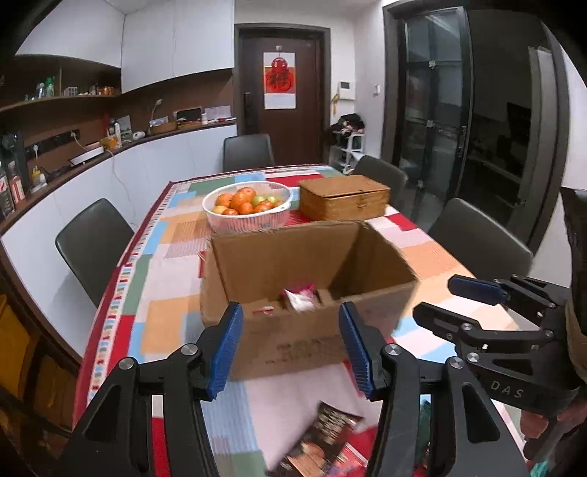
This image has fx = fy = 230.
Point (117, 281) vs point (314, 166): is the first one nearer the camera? yes
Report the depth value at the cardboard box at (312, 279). 1.2 feet
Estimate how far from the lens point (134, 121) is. 5.0 feet
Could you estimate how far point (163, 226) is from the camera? 2.1 feet
